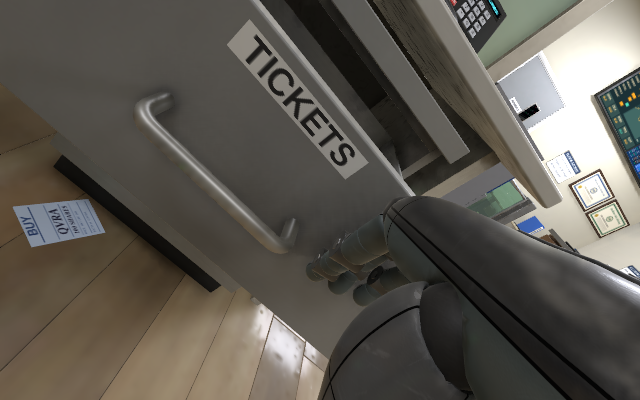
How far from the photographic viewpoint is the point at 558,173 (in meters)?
4.573

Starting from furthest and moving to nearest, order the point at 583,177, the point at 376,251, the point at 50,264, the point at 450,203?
the point at 583,177 > the point at 50,264 > the point at 376,251 > the point at 450,203

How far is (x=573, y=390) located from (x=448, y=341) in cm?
2.8

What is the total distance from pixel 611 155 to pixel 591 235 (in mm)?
1329

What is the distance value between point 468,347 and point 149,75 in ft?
0.726

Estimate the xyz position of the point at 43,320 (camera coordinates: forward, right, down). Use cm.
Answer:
(53.2, -45.4, 19.8)

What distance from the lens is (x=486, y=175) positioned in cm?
134.9

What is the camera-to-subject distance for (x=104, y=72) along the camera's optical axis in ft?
0.674

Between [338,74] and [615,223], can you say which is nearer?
[338,74]

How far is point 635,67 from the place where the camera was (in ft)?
12.638

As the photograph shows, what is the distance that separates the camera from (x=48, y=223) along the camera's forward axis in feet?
2.020

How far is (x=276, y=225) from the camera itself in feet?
0.816

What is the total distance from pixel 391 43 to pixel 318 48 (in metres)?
0.211

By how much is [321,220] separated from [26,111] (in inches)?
32.07

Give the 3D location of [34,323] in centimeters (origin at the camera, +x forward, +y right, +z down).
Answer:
(52.1, -45.9, 19.8)

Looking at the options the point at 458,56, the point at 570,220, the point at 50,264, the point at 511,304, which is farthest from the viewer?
the point at 570,220

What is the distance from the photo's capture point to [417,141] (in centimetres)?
60.2

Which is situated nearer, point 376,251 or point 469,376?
point 469,376

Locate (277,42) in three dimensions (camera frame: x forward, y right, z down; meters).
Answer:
(0.185, -0.024, -0.090)

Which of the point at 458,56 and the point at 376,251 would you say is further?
the point at 458,56

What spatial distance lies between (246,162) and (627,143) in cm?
572.7

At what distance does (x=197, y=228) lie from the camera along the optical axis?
25.9 cm

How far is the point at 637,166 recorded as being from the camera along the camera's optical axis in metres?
4.342
